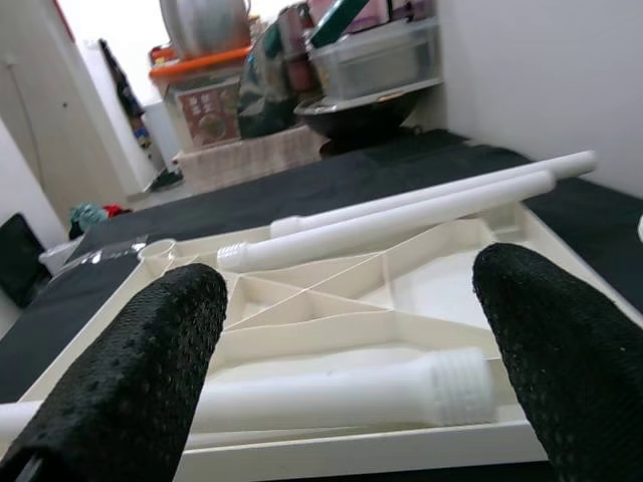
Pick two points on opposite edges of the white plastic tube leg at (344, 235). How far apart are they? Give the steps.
True size ≈ 36.9 cm
Edge pixels: (219, 265), (555, 185)
Apparent size = √((555 - 219)² + (265 - 185)²) = 345 px
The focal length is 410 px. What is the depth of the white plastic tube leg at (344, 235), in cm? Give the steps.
Distance = focal length · true size / apparent size = 410 · 36.9 / 345 = 43.9 cm
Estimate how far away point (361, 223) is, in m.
0.44
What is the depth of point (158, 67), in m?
1.21
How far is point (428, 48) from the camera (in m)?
0.93
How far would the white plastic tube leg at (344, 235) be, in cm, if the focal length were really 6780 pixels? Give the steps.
Distance = focal length · true size / apparent size = 6780 · 36.9 / 345 = 725.2 cm
